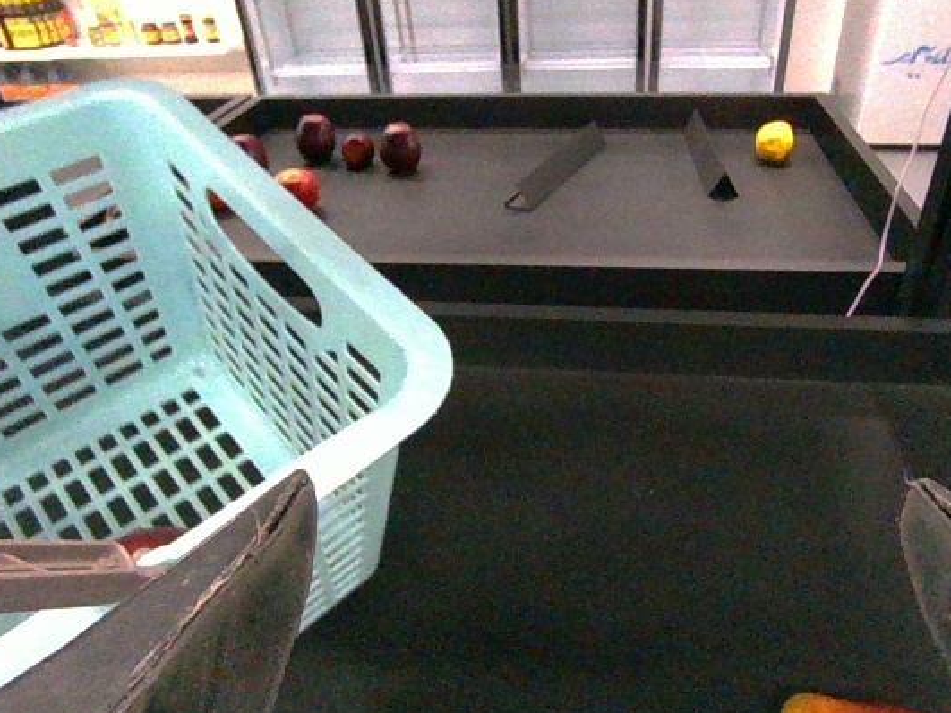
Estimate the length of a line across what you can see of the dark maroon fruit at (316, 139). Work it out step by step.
Physical size ≈ 9.1 cm
Opposite edges: (316, 113), (316, 163)
Apparent size = 163 - 113 = 50 px
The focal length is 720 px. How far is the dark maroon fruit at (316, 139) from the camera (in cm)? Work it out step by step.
Distance from the camera = focal length · physical size / apparent size = 720 · 9.1 / 50 = 131.0 cm
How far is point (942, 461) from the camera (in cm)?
66.6
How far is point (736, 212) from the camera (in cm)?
109.9
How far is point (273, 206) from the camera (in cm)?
32.8
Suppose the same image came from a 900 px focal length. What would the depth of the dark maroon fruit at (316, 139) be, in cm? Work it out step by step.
Distance from the camera = focal length · physical size / apparent size = 900 · 9.1 / 50 = 163.8 cm
